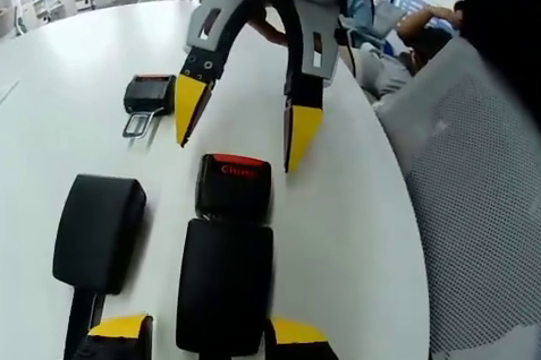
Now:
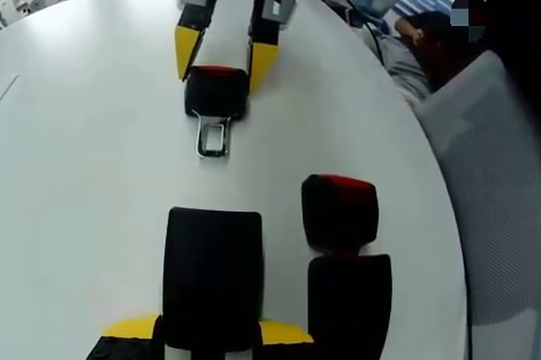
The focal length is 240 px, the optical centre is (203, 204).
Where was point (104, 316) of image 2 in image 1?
[29, 259]
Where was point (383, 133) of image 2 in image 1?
[324, 128]
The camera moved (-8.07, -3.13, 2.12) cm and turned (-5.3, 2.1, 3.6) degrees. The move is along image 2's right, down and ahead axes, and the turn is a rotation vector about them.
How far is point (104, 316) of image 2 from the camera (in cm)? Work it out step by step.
Match in image 1: (29, 259)
Lens distortion: too large to triangulate
Depth ≈ 12.9 cm
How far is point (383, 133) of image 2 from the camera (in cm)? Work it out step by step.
Match in image 1: (324, 128)
Lens distortion: too large to triangulate
Depth ≈ 19.6 cm
